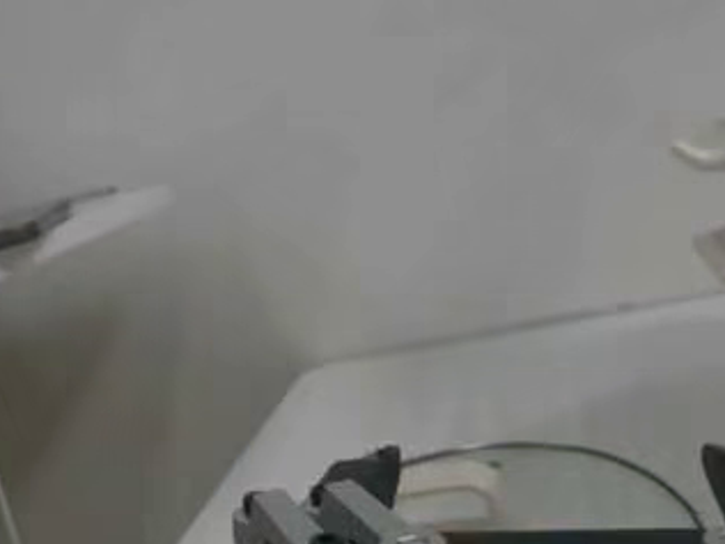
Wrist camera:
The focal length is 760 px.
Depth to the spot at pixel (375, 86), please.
Its depth is about 28.2 inches.
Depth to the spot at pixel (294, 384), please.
Its depth is about 29.5 inches.
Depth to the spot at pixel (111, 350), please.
Its depth is about 33.4 inches.
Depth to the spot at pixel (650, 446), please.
Its depth is about 18.3 inches.
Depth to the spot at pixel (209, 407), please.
Its depth is about 33.1 inches.
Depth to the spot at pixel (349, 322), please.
Its depth is about 30.8 inches.
